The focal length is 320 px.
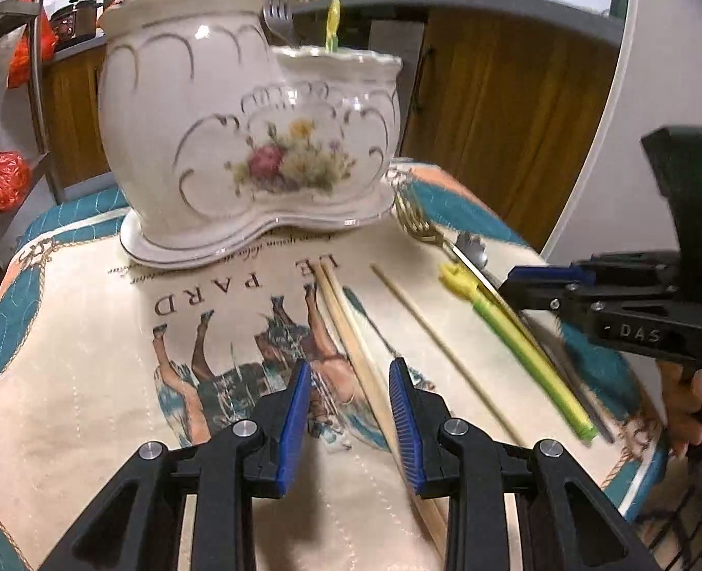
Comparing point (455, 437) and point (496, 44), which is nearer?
point (455, 437)

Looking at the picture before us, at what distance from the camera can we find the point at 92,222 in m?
0.181

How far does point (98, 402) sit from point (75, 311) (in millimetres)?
67

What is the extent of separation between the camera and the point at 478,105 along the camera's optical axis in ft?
1.507

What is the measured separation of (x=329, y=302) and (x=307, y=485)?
94 millimetres

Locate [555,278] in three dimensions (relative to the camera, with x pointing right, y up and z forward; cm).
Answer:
(12.0, 0.5, 15.9)

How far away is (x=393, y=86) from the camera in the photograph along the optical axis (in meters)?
0.152

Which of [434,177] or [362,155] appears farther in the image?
[434,177]

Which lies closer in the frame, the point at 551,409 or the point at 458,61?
the point at 551,409

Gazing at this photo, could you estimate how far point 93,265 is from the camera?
15.9cm

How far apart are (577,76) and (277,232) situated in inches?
17.93

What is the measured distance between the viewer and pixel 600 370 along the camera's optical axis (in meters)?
0.152

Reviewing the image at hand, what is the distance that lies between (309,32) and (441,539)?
4.113ft

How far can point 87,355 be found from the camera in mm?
117

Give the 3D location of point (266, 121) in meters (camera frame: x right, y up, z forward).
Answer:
(-0.039, 0.075, 0.128)

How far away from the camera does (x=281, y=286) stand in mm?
172

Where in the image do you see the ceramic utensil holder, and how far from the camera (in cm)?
(248, 135), 12.5 cm

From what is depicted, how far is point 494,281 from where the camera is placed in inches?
7.68
